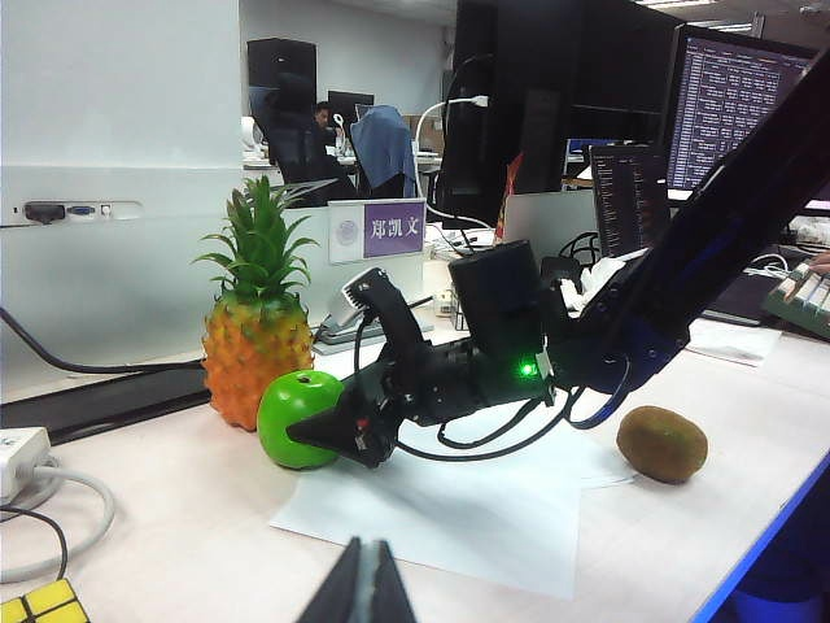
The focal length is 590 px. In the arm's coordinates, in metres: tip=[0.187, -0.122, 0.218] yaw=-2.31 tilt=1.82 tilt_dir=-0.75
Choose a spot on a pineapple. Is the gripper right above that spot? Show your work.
Pineapple: at (257, 340)
Going straight down, the gripper lands: below the image
Offset right in the image ~ -0.138 m
Offset up in the image ~ 0.402 m
Image right, in the arm's axes = (cos(yaw), sin(yaw)) = (cos(-2.31), sin(-2.31)) = (-0.674, -0.739)
Image up, in the arm's axes = (-sin(yaw), cos(yaw)) = (0.739, -0.674)
Move = offset right * image right + offset up * image up = -0.138 * (-0.674, -0.739) + 0.402 * (0.739, -0.674) = (0.390, -0.169) m
Target = tip + move = (0.187, -0.122) + (0.390, -0.169) = (0.577, -0.291) m
Length of the move = sqrt(0.390**2 + (-0.169)**2) = 0.425 m
Lined up (within 0.02 m)? 0.425 >= 0.02, so no
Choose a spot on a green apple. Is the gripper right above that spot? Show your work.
Green apple: at (298, 395)
Going straight down, the gripper lands: below the image
Offset right in the image ~ -0.095 m
Offset up in the image ~ 0.357 m
Image right, in the arm's axes = (cos(yaw), sin(yaw)) = (cos(-2.31), sin(-2.31)) = (-0.674, -0.739)
Image up, in the arm's axes = (-sin(yaw), cos(yaw)) = (0.739, -0.674)
Move = offset right * image right + offset up * image up = -0.095 * (-0.674, -0.739) + 0.357 * (0.739, -0.674) = (0.328, -0.170) m
Target = tip + move = (0.187, -0.122) + (0.328, -0.170) = (0.515, -0.292) m
Length of the move = sqrt(0.328**2 + (-0.170)**2) = 0.369 m
Lined up (within 0.02 m)? 0.369 >= 0.02, so no
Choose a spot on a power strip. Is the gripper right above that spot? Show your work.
Power strip: at (23, 447)
Going straight down, the gripper lands: below the image
Offset right in the image ~ -0.280 m
Offset up in the image ~ 0.300 m
Image right, in the arm's axes = (cos(yaw), sin(yaw)) = (cos(-2.31), sin(-2.31)) = (-0.674, -0.739)
Image up, in the arm's axes = (-sin(yaw), cos(yaw)) = (0.739, -0.674)
Move = offset right * image right + offset up * image up = -0.280 * (-0.674, -0.739) + 0.300 * (0.739, -0.674) = (0.410, 0.005) m
Target = tip + move = (0.187, -0.122) + (0.410, 0.005) = (0.597, -0.117) m
Length of the move = sqrt(0.410**2 + 0.005**2) = 0.410 m
Lined up (within 0.02 m)? 0.410 >= 0.02, so no
